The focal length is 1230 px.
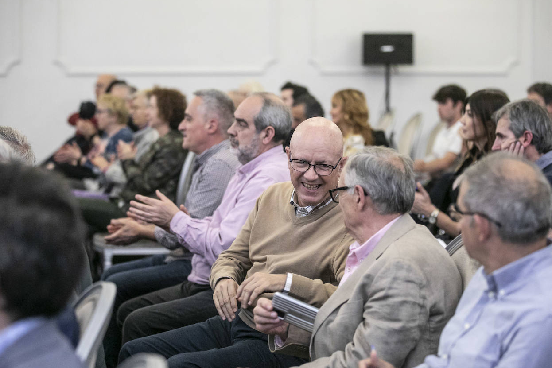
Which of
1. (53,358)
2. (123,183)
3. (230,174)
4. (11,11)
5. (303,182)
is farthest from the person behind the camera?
(11,11)

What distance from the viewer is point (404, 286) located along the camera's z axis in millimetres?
2893

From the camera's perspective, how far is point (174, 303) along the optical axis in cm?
491

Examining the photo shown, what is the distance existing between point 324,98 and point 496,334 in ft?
41.2

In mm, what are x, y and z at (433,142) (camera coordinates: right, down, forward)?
(1561, -410, 12262)

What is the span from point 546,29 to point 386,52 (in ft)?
7.19

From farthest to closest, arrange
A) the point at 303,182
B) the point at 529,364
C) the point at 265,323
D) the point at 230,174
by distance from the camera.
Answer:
1. the point at 230,174
2. the point at 303,182
3. the point at 265,323
4. the point at 529,364

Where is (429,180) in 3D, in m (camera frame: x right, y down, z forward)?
(1.21, -0.03, 9.68)

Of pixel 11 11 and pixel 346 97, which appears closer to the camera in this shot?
pixel 346 97

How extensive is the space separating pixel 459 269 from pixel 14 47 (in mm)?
12103

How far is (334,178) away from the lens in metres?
4.30

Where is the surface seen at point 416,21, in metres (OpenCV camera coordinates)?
(1.70, -1.97, 14.88)

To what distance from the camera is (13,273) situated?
180 centimetres

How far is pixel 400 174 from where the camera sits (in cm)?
326

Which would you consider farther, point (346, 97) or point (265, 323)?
point (346, 97)

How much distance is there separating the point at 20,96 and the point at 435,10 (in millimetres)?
5088

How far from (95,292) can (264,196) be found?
2059 mm

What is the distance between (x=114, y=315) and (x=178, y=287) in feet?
1.37

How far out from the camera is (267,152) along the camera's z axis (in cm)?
536

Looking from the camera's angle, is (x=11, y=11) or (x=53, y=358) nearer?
(x=53, y=358)

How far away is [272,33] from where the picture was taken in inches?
577

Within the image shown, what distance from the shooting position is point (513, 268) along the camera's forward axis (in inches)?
97.8

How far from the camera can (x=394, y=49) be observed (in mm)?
14105
